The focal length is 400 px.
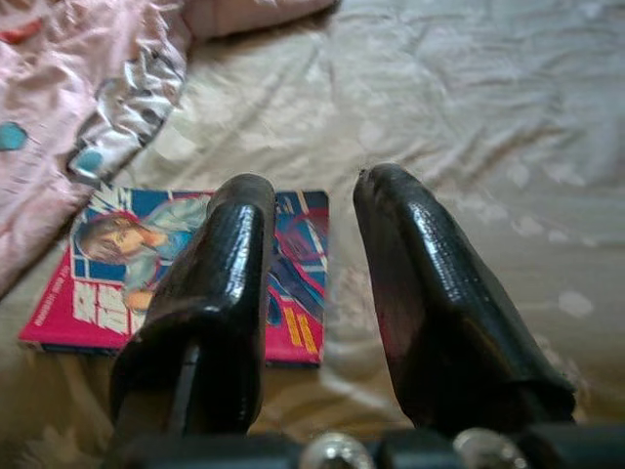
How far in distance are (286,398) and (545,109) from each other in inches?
16.68

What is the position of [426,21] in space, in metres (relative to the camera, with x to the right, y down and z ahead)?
(0.188, -0.333, 0.615)

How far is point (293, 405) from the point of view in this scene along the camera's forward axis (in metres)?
0.264

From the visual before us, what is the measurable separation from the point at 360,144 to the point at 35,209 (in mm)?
310

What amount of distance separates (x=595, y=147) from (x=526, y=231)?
0.155 meters

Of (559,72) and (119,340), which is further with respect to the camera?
(559,72)

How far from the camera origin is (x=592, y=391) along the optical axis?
0.259 metres

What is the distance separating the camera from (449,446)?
0.176ft

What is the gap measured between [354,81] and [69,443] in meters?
0.469

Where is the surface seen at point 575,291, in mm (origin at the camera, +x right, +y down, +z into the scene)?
(200, 46, 287)

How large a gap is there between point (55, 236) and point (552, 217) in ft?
1.405

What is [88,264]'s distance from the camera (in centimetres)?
30.3

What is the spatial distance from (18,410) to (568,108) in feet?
1.946

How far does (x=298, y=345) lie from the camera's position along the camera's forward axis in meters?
0.265

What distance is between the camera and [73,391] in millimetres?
267

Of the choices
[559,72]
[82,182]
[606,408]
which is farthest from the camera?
[559,72]

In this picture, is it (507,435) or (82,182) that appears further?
(82,182)

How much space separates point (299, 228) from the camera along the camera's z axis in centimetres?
32.4

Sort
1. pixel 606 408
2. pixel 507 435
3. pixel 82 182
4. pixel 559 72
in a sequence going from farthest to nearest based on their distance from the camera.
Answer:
pixel 559 72
pixel 82 182
pixel 606 408
pixel 507 435

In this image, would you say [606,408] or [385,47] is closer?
[606,408]

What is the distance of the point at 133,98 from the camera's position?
43.1 cm

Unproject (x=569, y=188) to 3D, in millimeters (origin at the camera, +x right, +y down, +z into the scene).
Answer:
(244, -40, 357)

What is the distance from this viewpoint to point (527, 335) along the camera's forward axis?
7.1 cm
